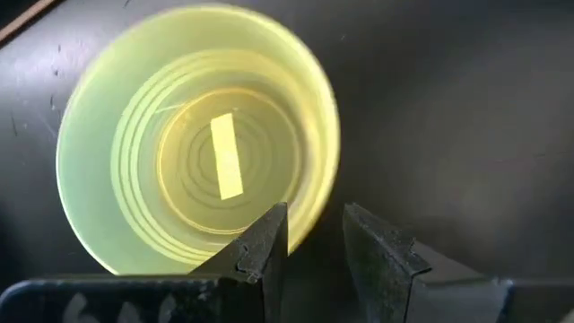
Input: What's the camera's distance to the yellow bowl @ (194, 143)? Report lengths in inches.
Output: ~6.1 in
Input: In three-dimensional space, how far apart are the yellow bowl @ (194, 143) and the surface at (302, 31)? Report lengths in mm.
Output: ~88 mm
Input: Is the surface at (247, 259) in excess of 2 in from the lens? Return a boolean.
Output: true
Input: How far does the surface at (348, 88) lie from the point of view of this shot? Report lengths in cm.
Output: ~15.6 cm
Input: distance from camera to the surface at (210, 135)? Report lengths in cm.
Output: ~15.5 cm
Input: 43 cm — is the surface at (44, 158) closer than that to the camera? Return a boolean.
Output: true
